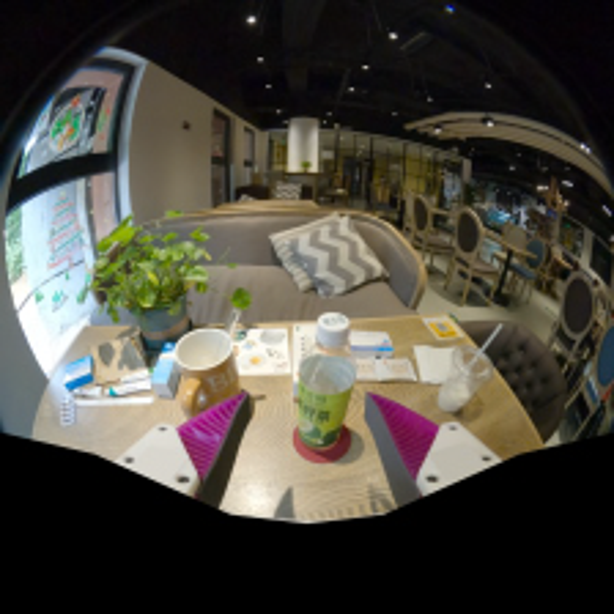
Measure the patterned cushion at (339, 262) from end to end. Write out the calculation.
Actual span ≈ 37.1 cm
Edge pixels: (323, 227), (352, 290)
Apparent span = √((352 - 323)² + (290 - 227)²) = 69 px
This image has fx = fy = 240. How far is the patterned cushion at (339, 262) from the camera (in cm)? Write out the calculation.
Distance from the camera = focal length · actual span / apparent span = 240 · 37.1 / 69 = 129.0 cm
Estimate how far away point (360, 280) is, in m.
1.20
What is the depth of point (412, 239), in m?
2.82
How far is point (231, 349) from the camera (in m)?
0.31
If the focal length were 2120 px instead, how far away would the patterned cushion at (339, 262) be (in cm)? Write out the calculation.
Distance from the camera = focal length · actual span / apparent span = 2120 · 37.1 / 69 = 1139.9 cm
